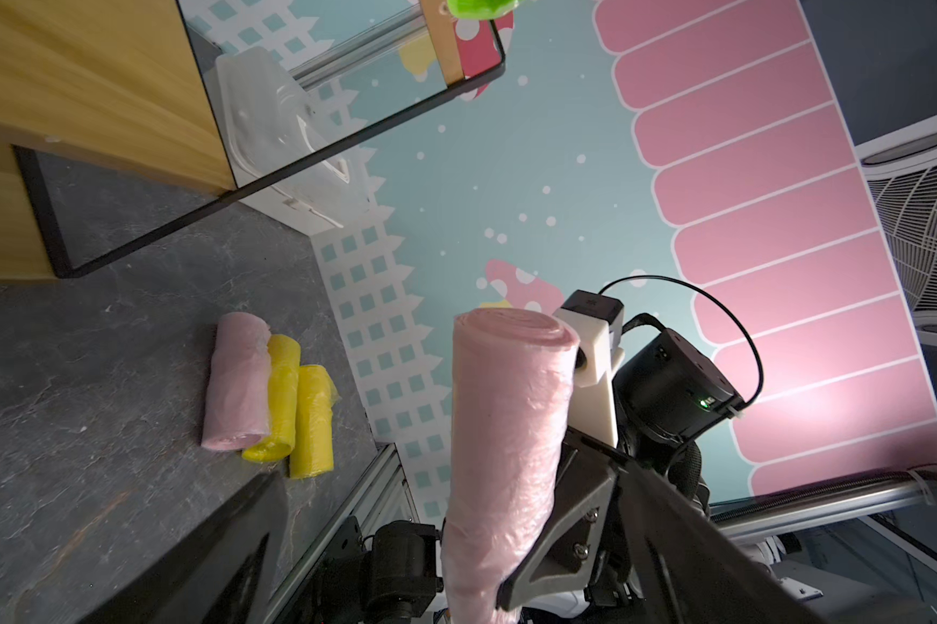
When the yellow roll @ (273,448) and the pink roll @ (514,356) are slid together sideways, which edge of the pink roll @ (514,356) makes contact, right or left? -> left
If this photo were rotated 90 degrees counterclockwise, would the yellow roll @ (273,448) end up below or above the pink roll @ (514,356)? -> below
